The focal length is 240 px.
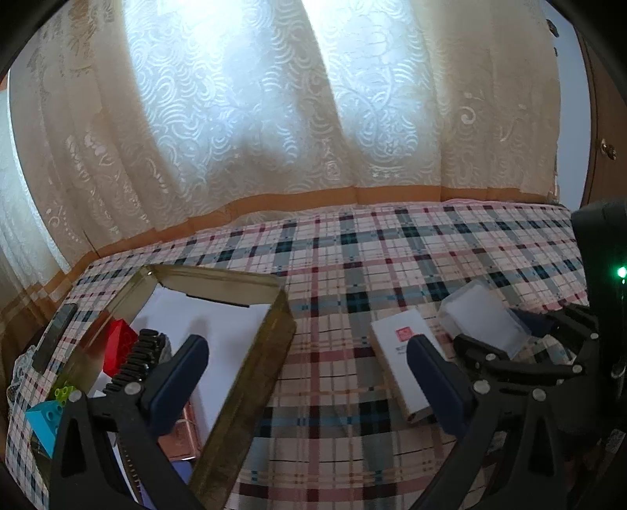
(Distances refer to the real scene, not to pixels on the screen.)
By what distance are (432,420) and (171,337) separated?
0.243 metres

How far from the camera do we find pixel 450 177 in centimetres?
32.0

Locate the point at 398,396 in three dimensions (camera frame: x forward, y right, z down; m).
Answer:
(0.131, 0.059, 0.082)

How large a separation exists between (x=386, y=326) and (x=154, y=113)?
0.384m

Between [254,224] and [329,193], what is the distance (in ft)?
0.428

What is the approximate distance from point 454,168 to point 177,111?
1.406 feet

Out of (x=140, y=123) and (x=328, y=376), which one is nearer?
(x=328, y=376)

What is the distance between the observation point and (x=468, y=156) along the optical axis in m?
0.288

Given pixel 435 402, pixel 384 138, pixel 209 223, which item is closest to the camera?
pixel 435 402

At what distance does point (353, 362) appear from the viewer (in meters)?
0.172

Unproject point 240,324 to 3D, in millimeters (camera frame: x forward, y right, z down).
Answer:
(213, -62, 52)

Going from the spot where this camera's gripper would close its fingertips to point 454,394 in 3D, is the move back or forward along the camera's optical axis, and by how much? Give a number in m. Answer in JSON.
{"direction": "back", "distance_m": 0.069}

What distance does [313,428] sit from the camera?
136 millimetres

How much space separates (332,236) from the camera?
0.312 metres

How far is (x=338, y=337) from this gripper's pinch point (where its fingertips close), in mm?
72

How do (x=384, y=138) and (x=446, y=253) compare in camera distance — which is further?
(x=384, y=138)

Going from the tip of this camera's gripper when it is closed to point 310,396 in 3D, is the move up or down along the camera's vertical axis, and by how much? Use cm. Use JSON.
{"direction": "down", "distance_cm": 5.8}

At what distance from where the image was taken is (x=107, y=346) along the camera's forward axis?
0.546 ft

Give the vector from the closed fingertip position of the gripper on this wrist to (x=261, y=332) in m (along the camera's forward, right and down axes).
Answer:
(0.016, -0.028, 0.006)

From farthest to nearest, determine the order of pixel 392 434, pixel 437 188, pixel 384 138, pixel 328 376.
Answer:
pixel 437 188, pixel 384 138, pixel 328 376, pixel 392 434

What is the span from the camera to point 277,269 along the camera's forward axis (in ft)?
0.908

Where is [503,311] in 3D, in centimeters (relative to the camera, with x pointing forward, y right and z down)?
(14.6, 16.3, 3.6)

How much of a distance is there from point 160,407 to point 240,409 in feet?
0.220

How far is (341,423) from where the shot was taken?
0.136m

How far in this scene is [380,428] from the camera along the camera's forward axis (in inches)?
5.03

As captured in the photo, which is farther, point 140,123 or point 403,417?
point 140,123

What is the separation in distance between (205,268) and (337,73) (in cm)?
28.6
